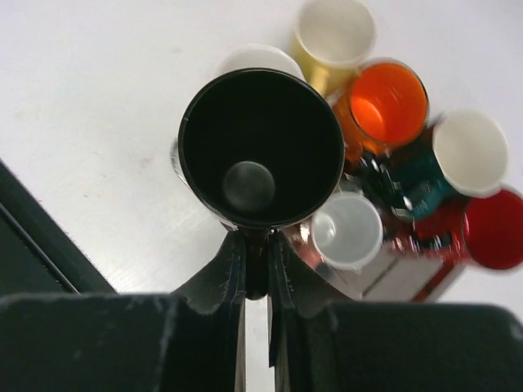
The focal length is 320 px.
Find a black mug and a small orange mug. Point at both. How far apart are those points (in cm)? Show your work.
Black mug: pixel (262, 150), depth ≈ 17.2 cm
Small orange mug: pixel (382, 109), depth ≈ 38.6 cm
Offset across the image ≈ 16.7 cm
Depth offset = 38.6 - 17.2 = 21.4 cm
Distance = √(offset across the image² + depth offset²) = √(16.7² + 21.4²) = 27.1 cm
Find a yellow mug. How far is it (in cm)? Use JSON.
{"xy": [335, 30], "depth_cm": 33.5}
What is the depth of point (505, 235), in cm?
34.4
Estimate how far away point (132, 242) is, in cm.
34.8
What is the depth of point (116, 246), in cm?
34.5
